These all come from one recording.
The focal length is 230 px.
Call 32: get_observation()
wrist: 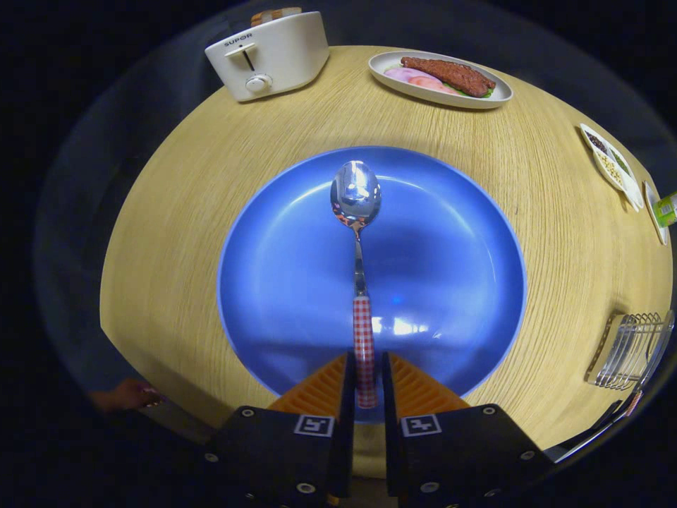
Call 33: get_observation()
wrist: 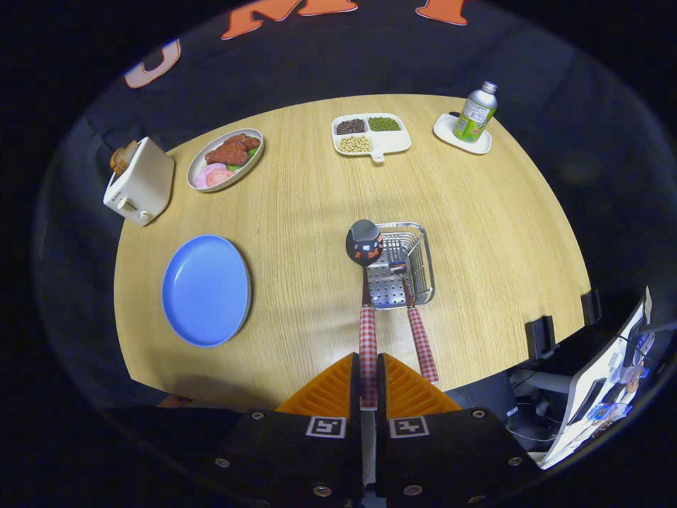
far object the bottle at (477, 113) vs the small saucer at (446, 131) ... the small saucer
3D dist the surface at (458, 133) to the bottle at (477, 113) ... 8 centimetres
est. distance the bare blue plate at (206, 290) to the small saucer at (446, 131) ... 58 centimetres
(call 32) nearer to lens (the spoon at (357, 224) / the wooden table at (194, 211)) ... the spoon
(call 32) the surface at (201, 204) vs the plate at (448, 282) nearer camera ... the plate at (448, 282)
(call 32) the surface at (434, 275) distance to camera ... 14 centimetres
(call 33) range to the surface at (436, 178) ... 36 centimetres
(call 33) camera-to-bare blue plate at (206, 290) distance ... 34 centimetres
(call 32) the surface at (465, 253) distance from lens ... 14 centimetres
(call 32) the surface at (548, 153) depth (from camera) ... 16 centimetres
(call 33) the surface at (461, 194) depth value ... 34 centimetres
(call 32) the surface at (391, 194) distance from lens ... 16 centimetres
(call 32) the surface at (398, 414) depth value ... 7 centimetres
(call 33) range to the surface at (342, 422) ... 6 centimetres
